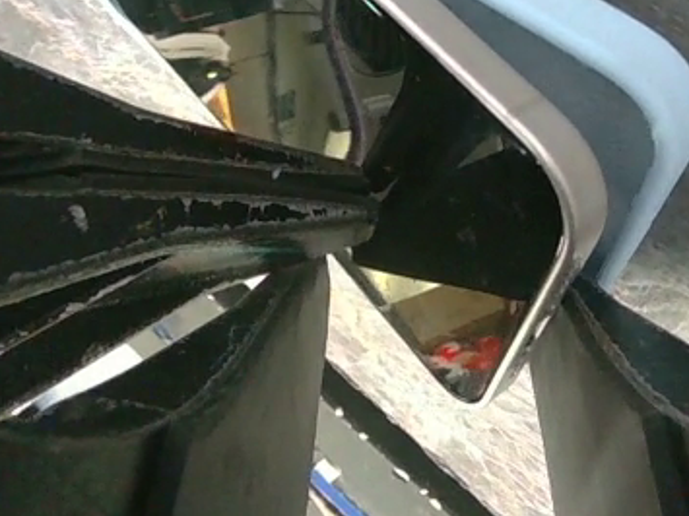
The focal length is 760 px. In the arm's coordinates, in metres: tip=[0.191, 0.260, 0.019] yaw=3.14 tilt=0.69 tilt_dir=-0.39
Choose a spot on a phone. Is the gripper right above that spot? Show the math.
Phone: at (313, 45)
Going straight down, the gripper lands at: (477, 216)
Gap right in the image ≈ -0.021 m
Gap up in the image ≈ 0.042 m
Image right, in the arm's axes = (cos(yaw), sin(yaw)) = (cos(3.14), sin(3.14)) = (-1.000, 0.002)
Image up, in the arm's axes = (-sin(yaw), cos(yaw)) = (-0.002, -1.000)
Move = gap right × image right + gap up × image up = -0.021 × (-1.000, 0.002) + 0.042 × (-0.002, -1.000) = (0.021, -0.042) m
Target = tip + move = (0.191, 0.260) + (0.021, -0.042) = (0.212, 0.218) m
Length of the move = √(0.021² + (-0.042)²) = 0.047 m
Lined up (within 0.02 m)? 0.047 ≥ 0.02, so no
